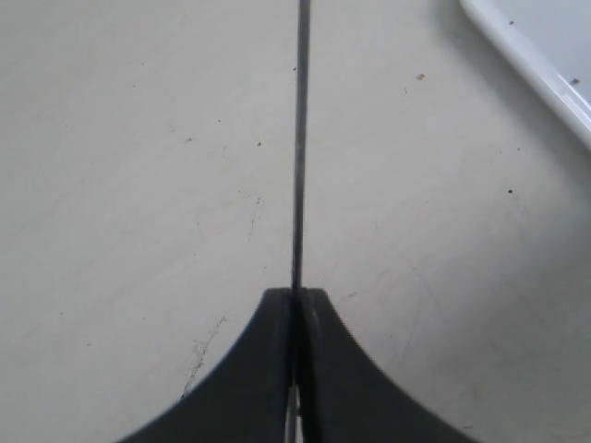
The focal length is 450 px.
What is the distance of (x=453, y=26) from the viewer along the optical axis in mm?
268

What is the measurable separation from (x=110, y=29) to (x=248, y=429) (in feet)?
1.019

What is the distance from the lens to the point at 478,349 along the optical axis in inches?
9.09

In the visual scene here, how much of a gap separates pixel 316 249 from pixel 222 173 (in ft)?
0.242

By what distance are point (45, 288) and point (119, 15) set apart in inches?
7.24

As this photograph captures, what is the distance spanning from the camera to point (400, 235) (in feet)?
0.816

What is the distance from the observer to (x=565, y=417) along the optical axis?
219mm

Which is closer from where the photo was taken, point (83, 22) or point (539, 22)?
point (539, 22)

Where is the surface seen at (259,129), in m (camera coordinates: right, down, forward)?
(-0.021, -0.043, 0.275)

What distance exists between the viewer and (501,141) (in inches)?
9.84

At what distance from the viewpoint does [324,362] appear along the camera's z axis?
3.21 inches

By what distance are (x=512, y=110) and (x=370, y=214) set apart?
0.096 m

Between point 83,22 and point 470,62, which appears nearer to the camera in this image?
point 470,62

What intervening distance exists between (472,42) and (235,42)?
0.142 meters

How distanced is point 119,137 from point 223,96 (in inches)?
2.80

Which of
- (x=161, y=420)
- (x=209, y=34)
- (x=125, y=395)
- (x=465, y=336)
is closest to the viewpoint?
(x=161, y=420)

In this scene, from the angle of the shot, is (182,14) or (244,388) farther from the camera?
(182,14)

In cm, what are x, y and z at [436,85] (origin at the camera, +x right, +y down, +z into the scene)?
(8.2, -6.7, 26.3)

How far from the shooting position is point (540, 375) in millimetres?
224

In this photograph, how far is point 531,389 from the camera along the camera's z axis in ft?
0.734

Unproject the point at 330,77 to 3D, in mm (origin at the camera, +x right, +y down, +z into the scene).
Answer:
(22, -74, 275)

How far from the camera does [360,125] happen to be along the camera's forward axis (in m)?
0.265

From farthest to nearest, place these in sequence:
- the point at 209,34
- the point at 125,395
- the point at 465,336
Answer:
the point at 209,34, the point at 125,395, the point at 465,336
